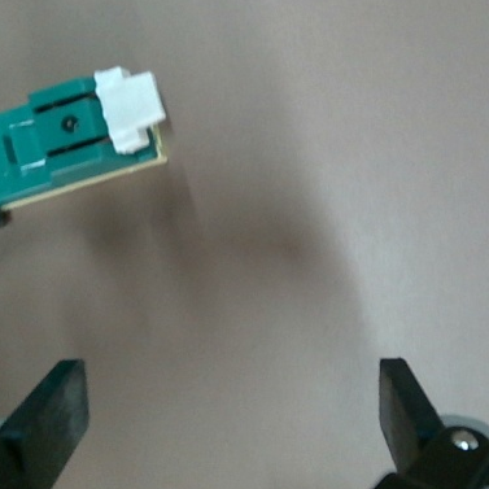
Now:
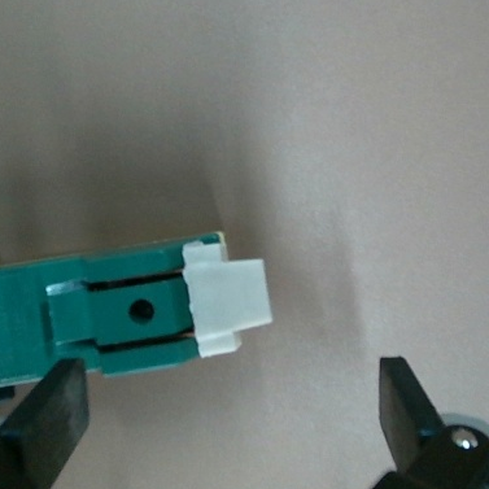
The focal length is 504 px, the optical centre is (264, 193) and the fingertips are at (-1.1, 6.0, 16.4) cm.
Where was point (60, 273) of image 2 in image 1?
[17, 115]
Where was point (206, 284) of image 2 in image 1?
[113, 96]
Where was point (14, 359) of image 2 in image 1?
out of view
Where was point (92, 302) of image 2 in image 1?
[38, 128]
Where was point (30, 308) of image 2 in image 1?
out of view
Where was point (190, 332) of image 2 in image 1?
[106, 135]
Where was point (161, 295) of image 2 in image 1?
[82, 109]
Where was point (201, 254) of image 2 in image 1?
[108, 77]
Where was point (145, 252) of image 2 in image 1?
[69, 81]
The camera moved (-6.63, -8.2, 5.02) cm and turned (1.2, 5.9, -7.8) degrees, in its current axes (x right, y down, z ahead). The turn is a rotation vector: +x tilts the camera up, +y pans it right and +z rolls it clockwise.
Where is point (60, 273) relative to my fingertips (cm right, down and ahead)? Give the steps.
Match in image 1: (17, 115)
Lens distortion: small
Corrected for the turn = (17, 115) rotated by (-1.2, -5.9, 7.8) degrees = (-37, 83)
Disparity in y = 83 - 273 = -190 px
Pixels from centre = 83 - 193 = -110 px
Depth = (focal length * move down - pixels from centre * move ahead) / disparity = (504 * (-8.2) - (-110) * 5.02) / (-190) = (-4132.8 - (-552.2)) / (-190) = -3580.6 / (-190) = 18.8 cm
Right of the camera = (x - centre x) * depth / focal length = (60 - 264) * 18.8 / 504 = -7.6 cm
Down from the camera = (y - centre y) * depth / focal length = (273 - 193) * 18.8 / 504 = 3.0 cm
From the fingertips = (right, down, depth) - fingertips = (-7.6, 3.0, 18.8) - (-1.1, 6.0, 16.4) = (-6.5, -3.0, 2.4) cm
Between the fingers? no
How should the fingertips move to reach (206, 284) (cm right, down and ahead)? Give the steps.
Match in image 1: (113, 96)
Lens distortion: small
Corrected for the turn = (113, 96) rotated by (-1.2, -5.9, 7.8) degrees = (70, 80)
Disparity in y = 80 - 284 = -204 px
Pixels from centre = 80 - 193 = -113 px
Depth = (focal length * move down - pixels from centre * move ahead) / disparity = (504 * (-8.2) - (-113) * 5.02) / (-204) = (-4132.8 - (-567.26)) / (-204) = -3565.54 / (-204) = 17.5 cm
Right of the camera = (x - centre x) * depth / focal length = (206 - 264) * 17.5 / 504 = -2.0 cm
Down from the camera = (y - centre y) * depth / focal length = (284 - 193) * 17.5 / 504 = 3.2 cm
From the fingertips = (right, down, depth) - fingertips = (-2.0, 3.2, 17.5) - (-1.1, 6.0, 16.4) = (-0.9, -2.8, 1.1) cm
Between the fingers? no
